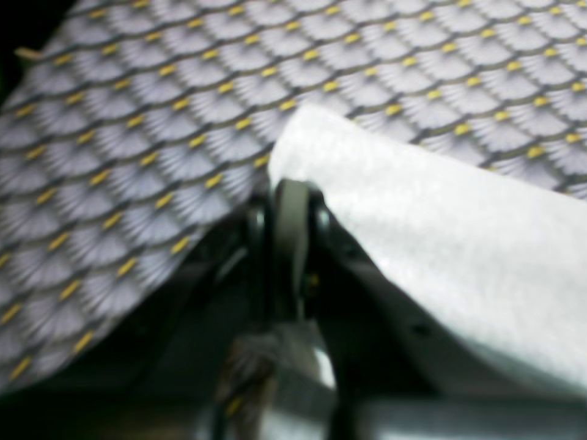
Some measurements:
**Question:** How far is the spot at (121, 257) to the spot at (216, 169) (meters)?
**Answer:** About 0.06 m.

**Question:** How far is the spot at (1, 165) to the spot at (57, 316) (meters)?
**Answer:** About 0.09 m.

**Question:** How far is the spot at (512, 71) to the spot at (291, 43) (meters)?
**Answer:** About 0.13 m.

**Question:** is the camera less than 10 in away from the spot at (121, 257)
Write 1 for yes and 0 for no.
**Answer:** 1

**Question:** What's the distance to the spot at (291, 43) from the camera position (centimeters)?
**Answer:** About 20 cm.

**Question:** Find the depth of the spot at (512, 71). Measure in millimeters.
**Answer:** About 198 mm.

